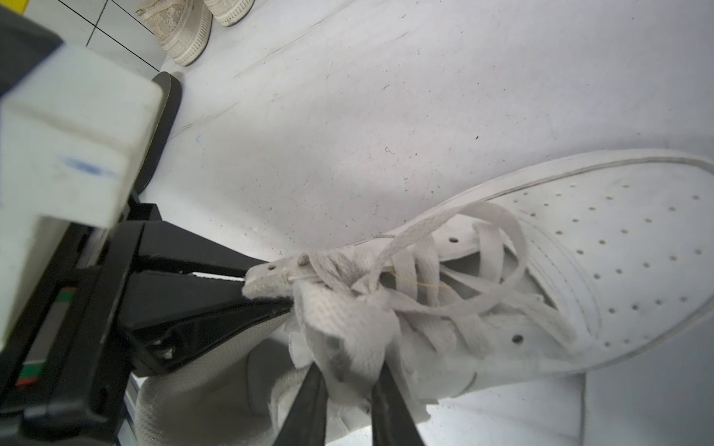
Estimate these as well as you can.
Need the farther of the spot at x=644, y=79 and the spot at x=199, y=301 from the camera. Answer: the spot at x=644, y=79
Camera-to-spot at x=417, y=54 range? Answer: approx. 246 mm
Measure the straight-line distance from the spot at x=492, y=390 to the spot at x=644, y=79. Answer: approx. 199 mm
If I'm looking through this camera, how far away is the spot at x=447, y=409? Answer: approx. 168 mm
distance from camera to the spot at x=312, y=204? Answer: approx. 256 mm
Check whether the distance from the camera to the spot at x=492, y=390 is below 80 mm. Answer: no
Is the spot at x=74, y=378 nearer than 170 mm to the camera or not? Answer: yes
